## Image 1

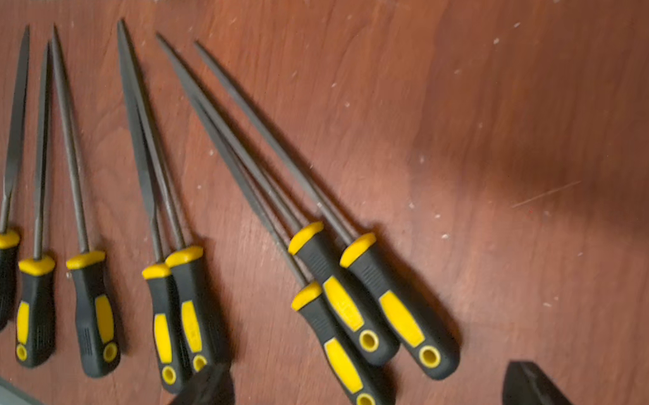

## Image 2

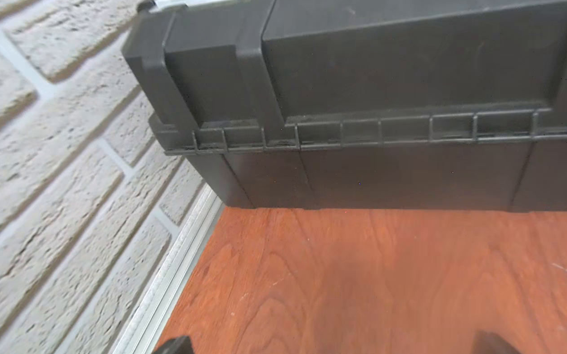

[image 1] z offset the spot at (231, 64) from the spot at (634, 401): 4.0 cm
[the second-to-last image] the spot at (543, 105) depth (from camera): 14.5 cm
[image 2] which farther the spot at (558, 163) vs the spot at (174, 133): the spot at (174, 133)
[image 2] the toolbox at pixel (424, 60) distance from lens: 16.3 cm
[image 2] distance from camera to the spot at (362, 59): 17.5 cm
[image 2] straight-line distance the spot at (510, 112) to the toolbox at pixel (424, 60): 6.1 cm
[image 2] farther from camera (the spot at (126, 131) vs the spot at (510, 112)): the spot at (126, 131)
